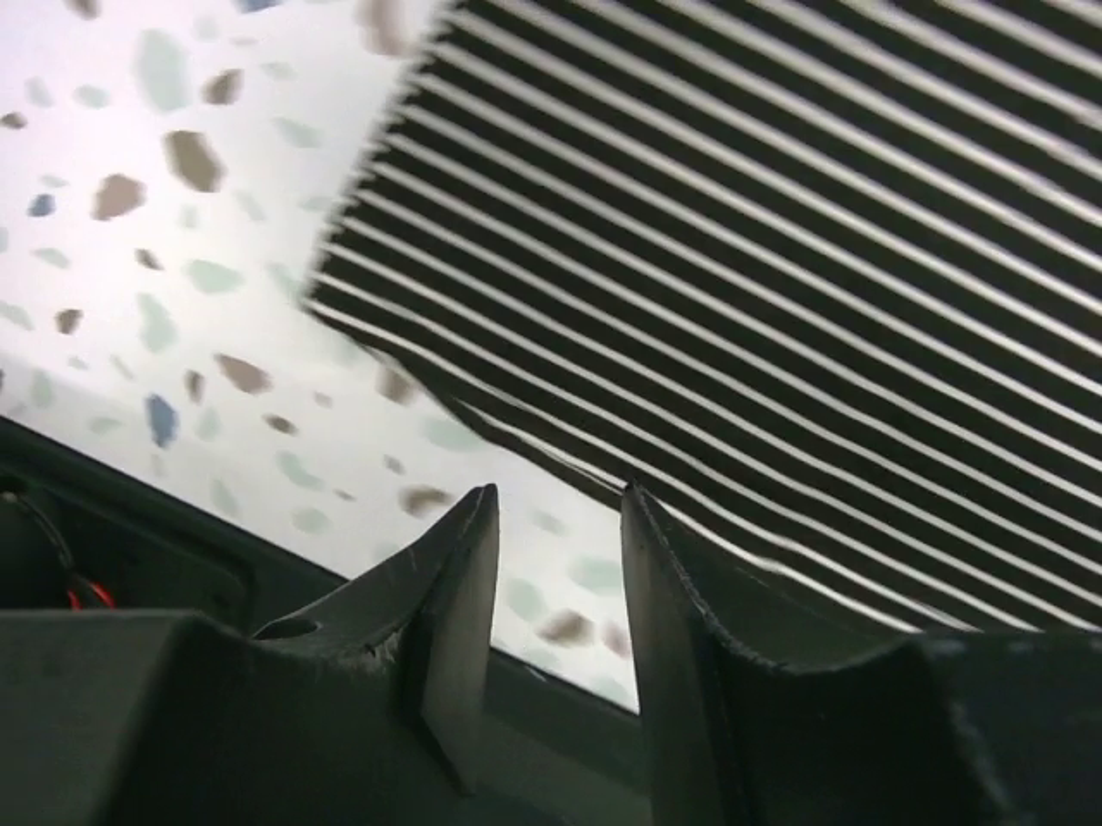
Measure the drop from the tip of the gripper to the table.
The tips are 8.2 centimeters up.
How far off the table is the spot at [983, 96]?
Its height is 0.0 centimeters.
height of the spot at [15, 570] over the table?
It's 3.6 centimeters up.
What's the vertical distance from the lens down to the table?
The camera is at 21.4 centimeters.
